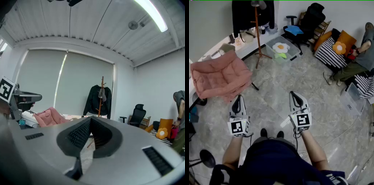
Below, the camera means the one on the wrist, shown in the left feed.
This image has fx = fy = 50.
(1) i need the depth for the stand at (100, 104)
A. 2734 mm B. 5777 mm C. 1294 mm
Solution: C. 1294 mm
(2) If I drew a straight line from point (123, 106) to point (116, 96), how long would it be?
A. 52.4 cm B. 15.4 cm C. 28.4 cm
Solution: A. 52.4 cm
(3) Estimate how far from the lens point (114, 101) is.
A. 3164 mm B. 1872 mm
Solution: B. 1872 mm
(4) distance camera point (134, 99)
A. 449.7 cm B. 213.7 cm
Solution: B. 213.7 cm
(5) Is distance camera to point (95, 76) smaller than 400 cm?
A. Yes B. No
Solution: A. Yes
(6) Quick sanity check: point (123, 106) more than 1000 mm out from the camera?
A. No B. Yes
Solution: B. Yes
